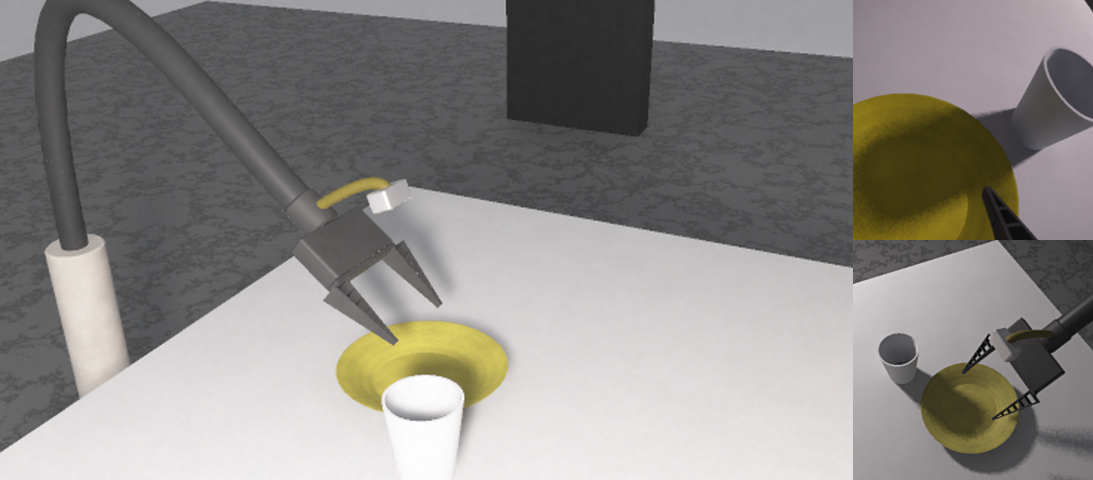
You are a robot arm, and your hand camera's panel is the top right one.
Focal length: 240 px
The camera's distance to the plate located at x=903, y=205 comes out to one hundred ninety-four millimetres.
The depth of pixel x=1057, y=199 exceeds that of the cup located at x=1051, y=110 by fifty millimetres.
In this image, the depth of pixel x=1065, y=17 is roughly four hundred sixty-two millimetres.
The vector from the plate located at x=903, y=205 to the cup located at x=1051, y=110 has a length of one hundred fifty-five millimetres.
